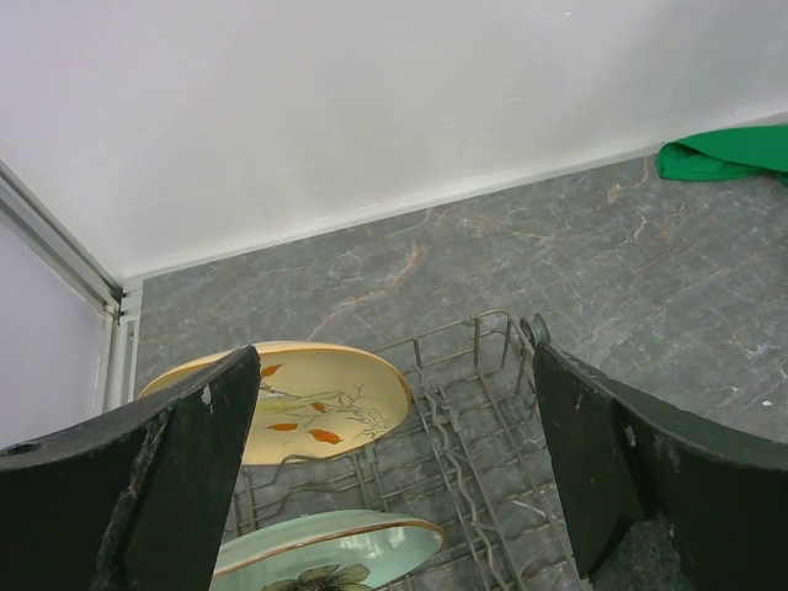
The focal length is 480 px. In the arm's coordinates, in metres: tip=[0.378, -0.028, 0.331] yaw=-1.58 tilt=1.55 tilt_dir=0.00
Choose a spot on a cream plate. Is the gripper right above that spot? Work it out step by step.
Cream plate: at (323, 400)
Where the gripper would land: (445, 555)
Gap right in the image: about -0.090 m
Gap up in the image: about 0.100 m
Image right, in the arm's axes = (cos(yaw), sin(yaw)) = (cos(-1.58), sin(-1.58)) = (-0.009, -1.000)
Image up, in the arm's axes = (-sin(yaw), cos(yaw)) = (1.000, -0.009)
Move = gap right * image right + gap up * image up = -0.090 * (-0.009, -1.000) + 0.100 * (1.000, -0.009) = (0.101, 0.089) m
Target = tip + move = (0.378, -0.028) + (0.101, 0.089) = (0.479, 0.061) m
Length of the move = sqrt(0.101^2 + 0.089^2) = 0.135 m
Lined up (within 0.02 m)? 0.135 >= 0.02, so no
